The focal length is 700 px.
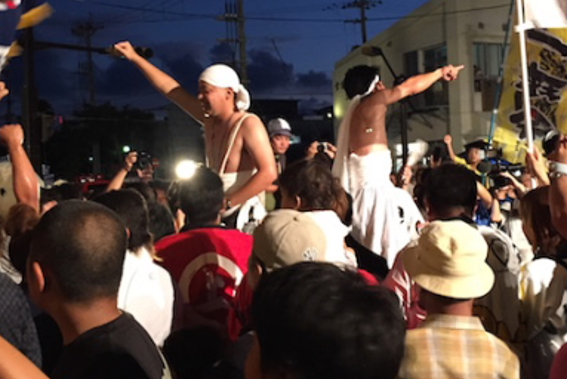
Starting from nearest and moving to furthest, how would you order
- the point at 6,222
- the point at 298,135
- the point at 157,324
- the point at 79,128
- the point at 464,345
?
the point at 464,345
the point at 157,324
the point at 6,222
the point at 298,135
the point at 79,128

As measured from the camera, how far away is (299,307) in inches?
65.1

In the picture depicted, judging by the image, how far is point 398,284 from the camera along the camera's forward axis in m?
3.34

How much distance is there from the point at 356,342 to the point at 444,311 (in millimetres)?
963

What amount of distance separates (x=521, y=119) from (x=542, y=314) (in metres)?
4.46

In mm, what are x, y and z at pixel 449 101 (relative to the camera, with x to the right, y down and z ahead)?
(6943, -3693, 29194)

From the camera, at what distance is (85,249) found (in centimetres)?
207

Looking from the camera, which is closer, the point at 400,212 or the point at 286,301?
the point at 286,301

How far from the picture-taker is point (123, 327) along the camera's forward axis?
2058 millimetres

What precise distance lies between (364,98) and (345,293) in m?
3.68

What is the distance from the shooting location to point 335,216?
11.4ft

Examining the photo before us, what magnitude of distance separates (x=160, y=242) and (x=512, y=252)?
1762 millimetres

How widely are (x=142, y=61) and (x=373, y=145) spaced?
1865 millimetres

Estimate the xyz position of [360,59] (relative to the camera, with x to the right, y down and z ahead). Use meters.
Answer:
(3.89, -6.56, 35.17)

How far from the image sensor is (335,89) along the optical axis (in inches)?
1399

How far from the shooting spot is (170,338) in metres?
2.50

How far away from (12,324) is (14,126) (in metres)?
2.71

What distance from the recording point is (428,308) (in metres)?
2.54

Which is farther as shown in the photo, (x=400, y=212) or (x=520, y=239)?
(x=520, y=239)

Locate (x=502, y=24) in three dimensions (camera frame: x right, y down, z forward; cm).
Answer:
(900, -678, 2854)

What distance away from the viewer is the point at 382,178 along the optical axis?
5150 mm

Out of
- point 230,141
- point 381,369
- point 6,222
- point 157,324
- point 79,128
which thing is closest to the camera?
point 381,369
